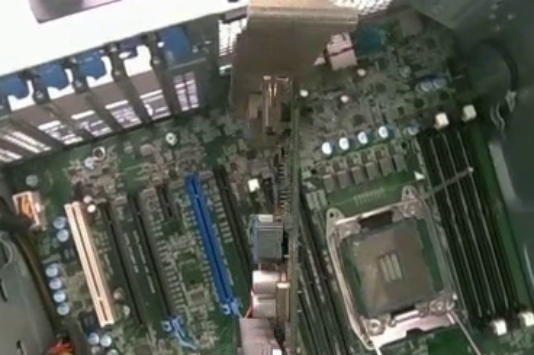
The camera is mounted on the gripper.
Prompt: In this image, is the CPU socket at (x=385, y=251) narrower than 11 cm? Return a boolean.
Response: true

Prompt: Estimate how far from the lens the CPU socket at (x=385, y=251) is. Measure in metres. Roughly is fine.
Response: 0.40

